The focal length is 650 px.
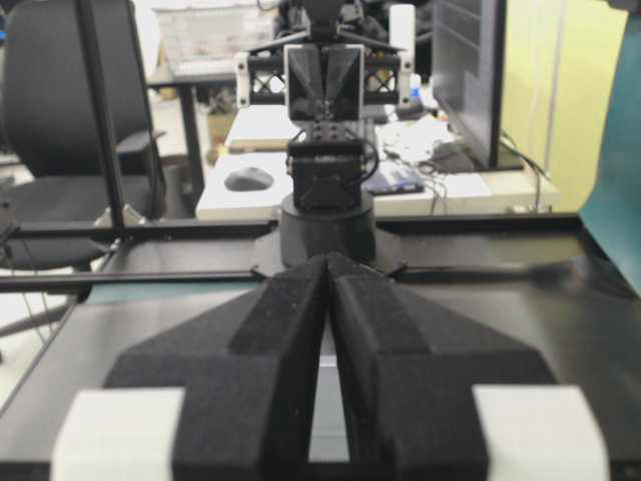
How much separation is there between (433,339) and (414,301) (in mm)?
22

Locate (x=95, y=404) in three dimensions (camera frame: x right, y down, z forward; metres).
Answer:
(-0.027, 0.019, 0.080)

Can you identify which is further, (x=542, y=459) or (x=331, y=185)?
(x=331, y=185)

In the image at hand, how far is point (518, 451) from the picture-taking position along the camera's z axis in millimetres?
79

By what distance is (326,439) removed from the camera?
508 mm

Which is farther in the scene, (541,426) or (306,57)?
(306,57)

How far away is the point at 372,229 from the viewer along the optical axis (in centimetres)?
75.8

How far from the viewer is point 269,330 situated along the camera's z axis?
103 mm

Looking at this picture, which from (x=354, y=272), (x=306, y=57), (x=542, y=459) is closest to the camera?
(x=542, y=459)

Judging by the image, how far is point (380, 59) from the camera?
598mm

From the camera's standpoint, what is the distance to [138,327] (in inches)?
27.05

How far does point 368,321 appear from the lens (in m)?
0.104

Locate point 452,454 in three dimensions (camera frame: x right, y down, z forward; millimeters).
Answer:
(16, 25, 79)

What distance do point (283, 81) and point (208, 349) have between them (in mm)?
537

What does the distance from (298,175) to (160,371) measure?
63.4 centimetres

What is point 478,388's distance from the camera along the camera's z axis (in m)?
0.080

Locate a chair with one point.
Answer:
[70, 111]
